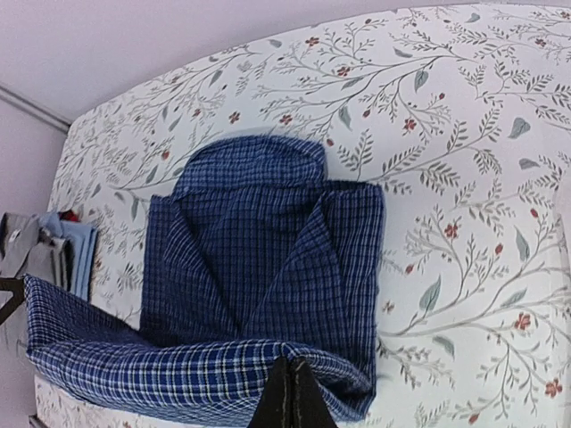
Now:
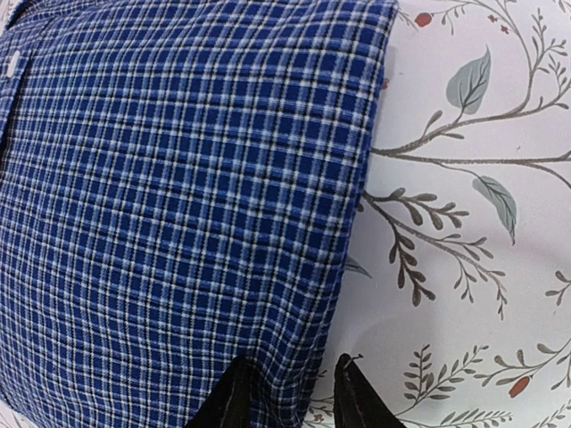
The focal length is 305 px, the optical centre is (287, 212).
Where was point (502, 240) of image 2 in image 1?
[448, 359]
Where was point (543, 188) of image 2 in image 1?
[467, 334]
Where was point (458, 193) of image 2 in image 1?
[425, 345]
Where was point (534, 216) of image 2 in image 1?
[463, 346]
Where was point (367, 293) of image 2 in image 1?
[393, 387]
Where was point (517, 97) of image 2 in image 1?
[453, 297]
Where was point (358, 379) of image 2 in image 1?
on the gripper
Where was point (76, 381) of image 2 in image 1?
out of view
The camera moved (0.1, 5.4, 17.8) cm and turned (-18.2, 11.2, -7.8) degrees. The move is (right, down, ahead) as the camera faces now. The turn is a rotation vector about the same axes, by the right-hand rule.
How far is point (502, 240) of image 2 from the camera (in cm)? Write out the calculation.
Same point in image 1: (448, 359)
Lens distortion: too large to triangulate
Depth by eye ≈ 8.9 cm
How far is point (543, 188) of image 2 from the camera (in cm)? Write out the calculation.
Same point in image 1: (467, 334)
Lens distortion: too large to triangulate
Depth by eye ≈ 8.6 cm
